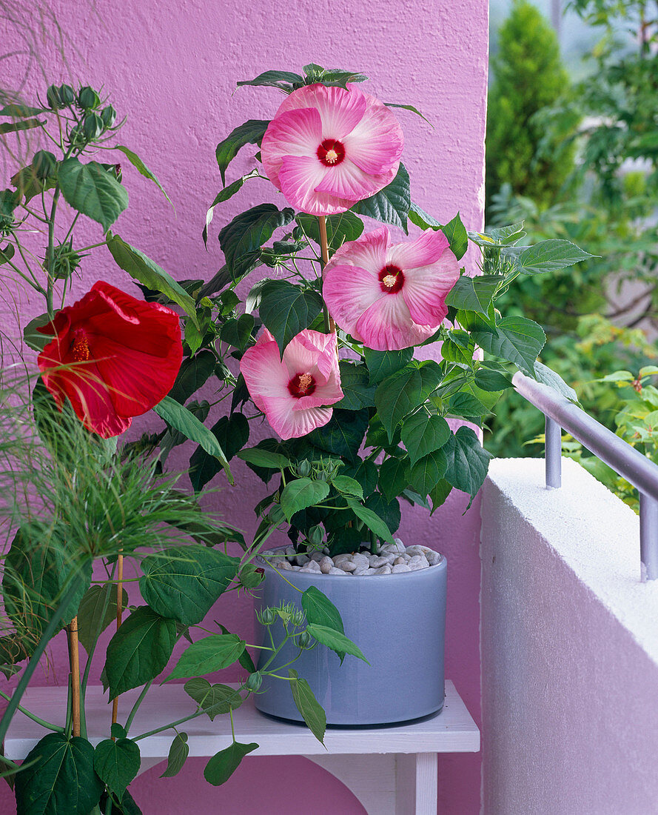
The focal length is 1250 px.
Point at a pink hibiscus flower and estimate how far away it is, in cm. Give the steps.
Location: (331, 148)
Edges: (264, 163), (400, 133)
Span in pixels = √((400 − 264)² + (163 − 133)²) = 139 px
Real span ≈ 18.5 cm
Depth = focal length × real span ÷ span in pixels = 1250 × 18.5 ÷ 139 = 166.4 cm
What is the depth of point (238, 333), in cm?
179.9
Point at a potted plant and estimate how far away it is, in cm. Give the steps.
Location: (354, 387)
Edges: (344, 74), (368, 719)
Span in pixels = √((368 − 344)² + (719 − 74)²) = 645 px
Real span ≈ 90.5 cm
Depth = focal length × real span ÷ span in pixels = 1250 × 90.5 ÷ 645 = 175.4 cm
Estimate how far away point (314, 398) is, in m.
1.695
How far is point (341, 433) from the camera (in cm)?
181.1
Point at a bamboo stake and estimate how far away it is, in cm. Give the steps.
Location: (118, 625)
Edges: (113, 739), (120, 553)
Span in pixels = √((120 − 113)² + (739 − 553)²) = 186 px
Real span ≈ 26.6 cm
Depth = focal length × real span ÷ span in pixels = 1250 × 26.6 ÷ 186 = 178.8 cm
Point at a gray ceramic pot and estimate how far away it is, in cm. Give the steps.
Location: (381, 639)
Edges: (264, 660), (445, 633)
Span in pixels = √((445 − 264)² + (660 − 633)²) = 183 px
Real span ≈ 26.2 cm
Depth = focal length × real span ÷ span in pixels = 1250 × 26.2 ÷ 183 = 179.0 cm
